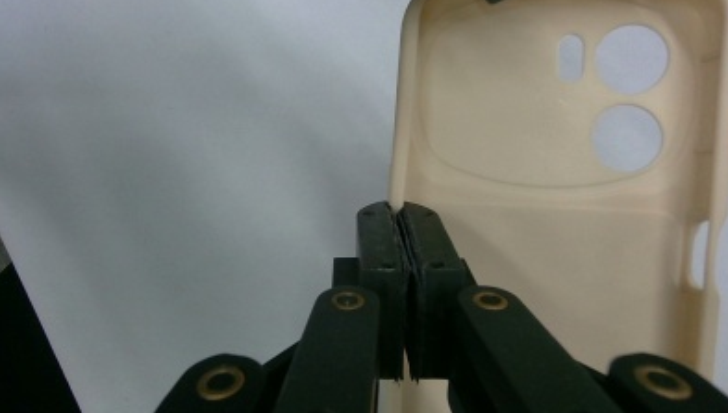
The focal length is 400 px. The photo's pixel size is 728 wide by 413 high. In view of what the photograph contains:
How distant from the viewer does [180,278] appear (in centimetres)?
16.5

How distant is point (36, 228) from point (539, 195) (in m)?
0.198

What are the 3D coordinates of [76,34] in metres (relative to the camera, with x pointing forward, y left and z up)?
(0.206, 0.149, 0.089)

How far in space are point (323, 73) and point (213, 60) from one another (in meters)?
0.056

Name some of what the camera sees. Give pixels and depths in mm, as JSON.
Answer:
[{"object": "case", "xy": [541, 230], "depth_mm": 103}]

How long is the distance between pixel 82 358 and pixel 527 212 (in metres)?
0.169

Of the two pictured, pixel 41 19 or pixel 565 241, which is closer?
pixel 565 241

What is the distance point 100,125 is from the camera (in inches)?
7.40

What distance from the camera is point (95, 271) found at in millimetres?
165

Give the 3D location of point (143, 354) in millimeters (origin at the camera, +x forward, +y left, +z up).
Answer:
(154, 86, -58)

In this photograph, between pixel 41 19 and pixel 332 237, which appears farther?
pixel 41 19

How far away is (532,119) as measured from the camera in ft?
0.356

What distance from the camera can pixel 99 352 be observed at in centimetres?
15.4

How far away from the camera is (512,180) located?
0.352ft

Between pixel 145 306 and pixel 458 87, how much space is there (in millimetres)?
144

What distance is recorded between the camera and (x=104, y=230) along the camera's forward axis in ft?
0.559

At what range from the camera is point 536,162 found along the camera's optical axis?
106mm

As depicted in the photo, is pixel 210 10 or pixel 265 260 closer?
pixel 265 260
